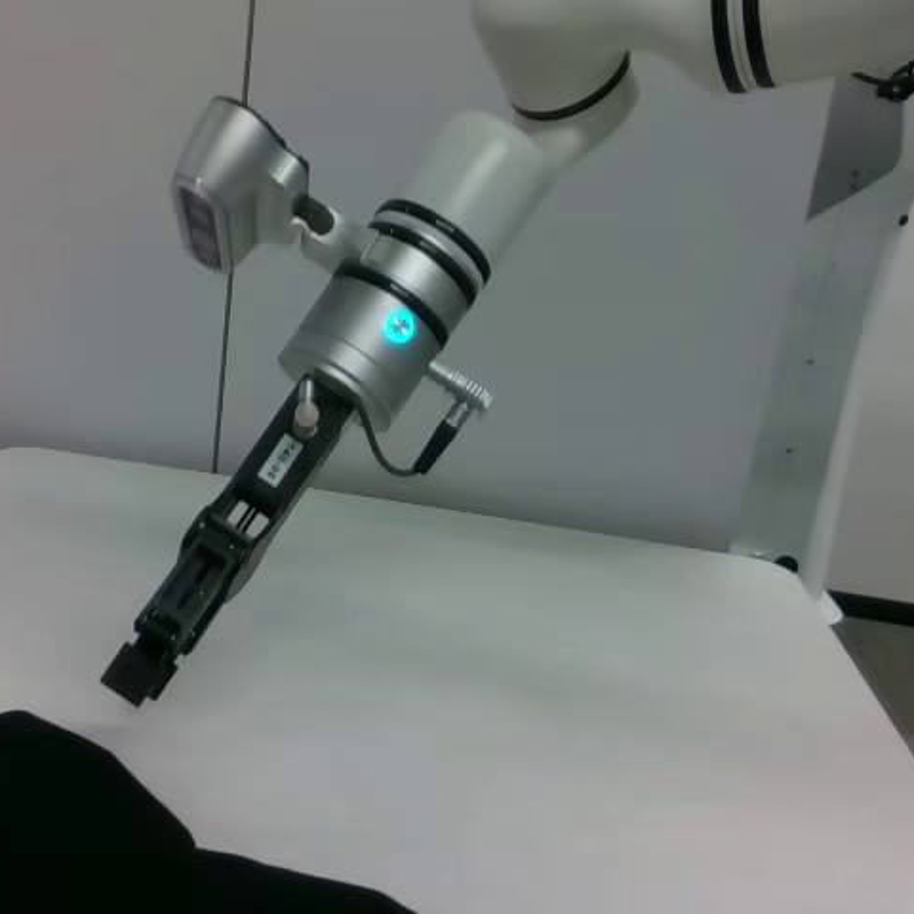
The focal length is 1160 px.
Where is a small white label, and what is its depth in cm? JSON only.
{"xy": [286, 452], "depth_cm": 47.7}
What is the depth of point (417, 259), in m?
0.485
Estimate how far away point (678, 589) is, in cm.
74.3
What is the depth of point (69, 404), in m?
0.891
